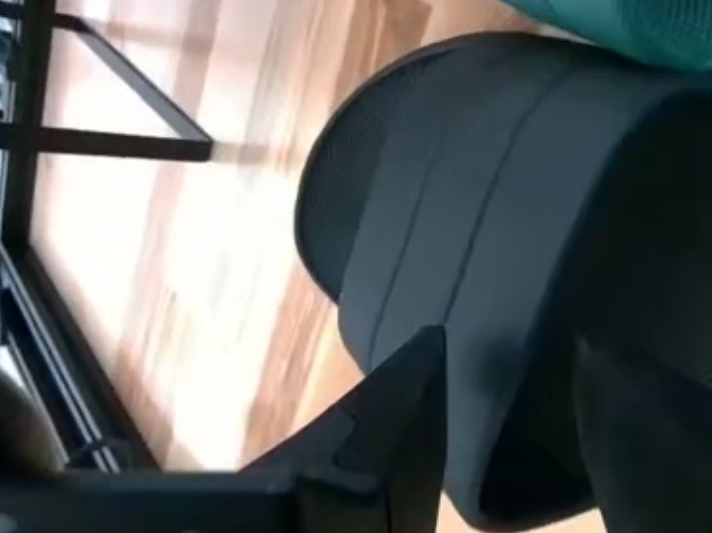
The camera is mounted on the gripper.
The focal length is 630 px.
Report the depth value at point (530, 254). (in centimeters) 10.8cm.
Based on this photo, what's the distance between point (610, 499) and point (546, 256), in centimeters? 4.0cm.
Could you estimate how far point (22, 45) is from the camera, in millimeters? 479mm.
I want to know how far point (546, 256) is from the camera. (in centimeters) 10.5cm.
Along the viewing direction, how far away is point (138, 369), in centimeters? 40.9cm.
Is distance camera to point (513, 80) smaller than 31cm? Yes.
